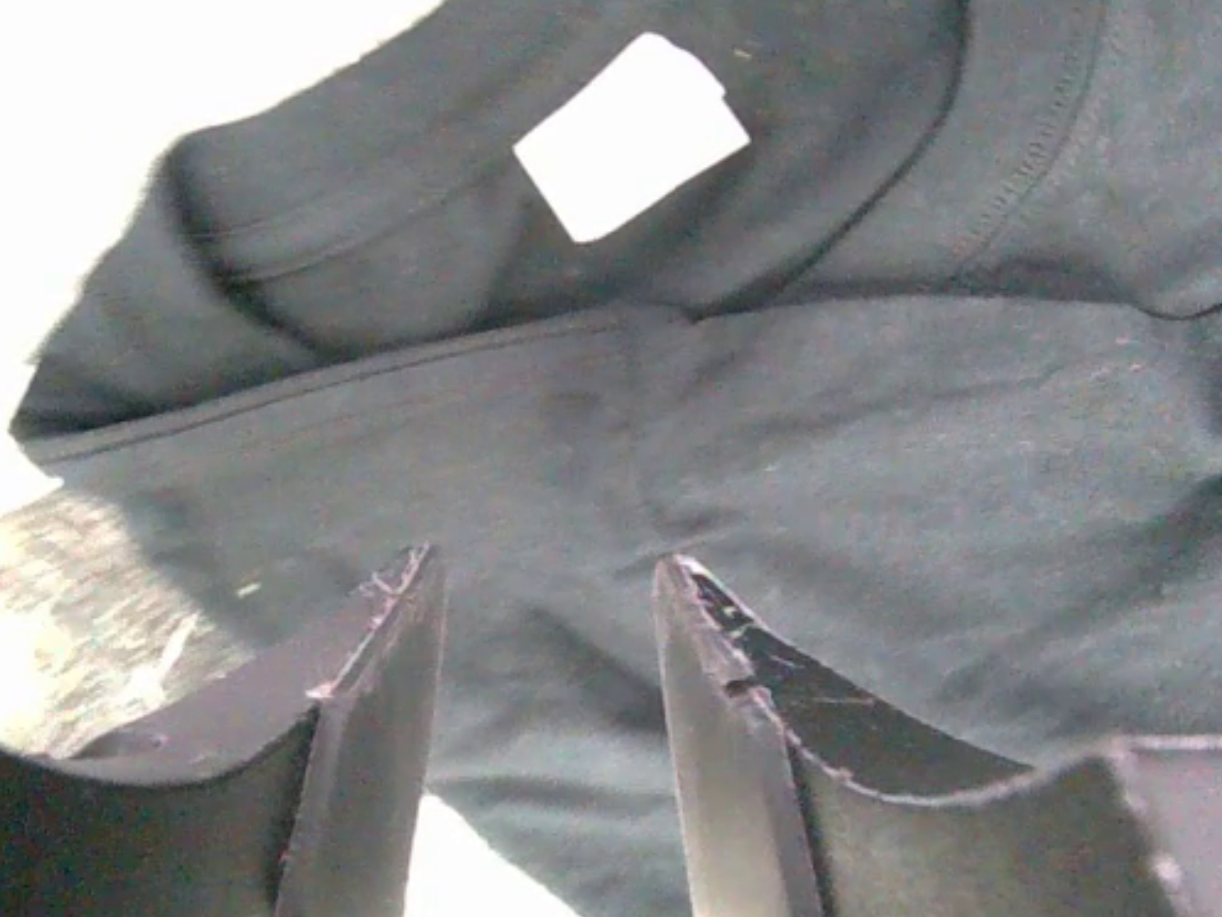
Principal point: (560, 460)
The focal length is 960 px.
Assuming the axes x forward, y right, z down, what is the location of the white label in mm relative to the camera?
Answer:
(173, 16, -61)
